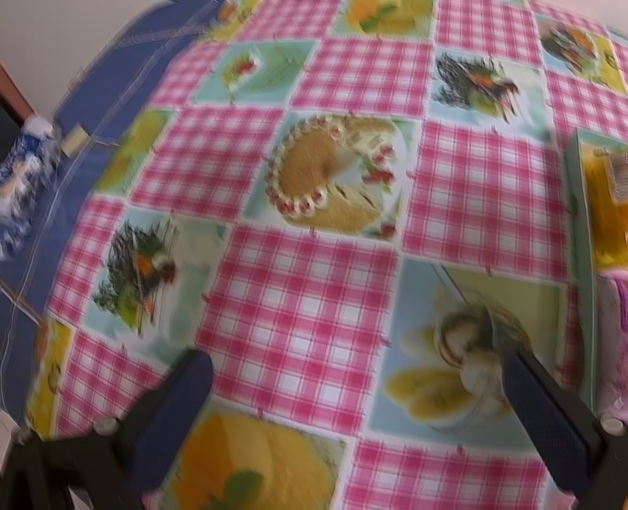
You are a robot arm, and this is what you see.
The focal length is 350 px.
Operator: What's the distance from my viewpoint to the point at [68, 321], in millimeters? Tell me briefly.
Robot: Approximately 261 millimetres.
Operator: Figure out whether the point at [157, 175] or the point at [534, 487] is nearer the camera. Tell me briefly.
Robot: The point at [534, 487].
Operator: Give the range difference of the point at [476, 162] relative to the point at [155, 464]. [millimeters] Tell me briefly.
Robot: 178 millimetres more distance.
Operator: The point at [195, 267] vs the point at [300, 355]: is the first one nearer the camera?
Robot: No
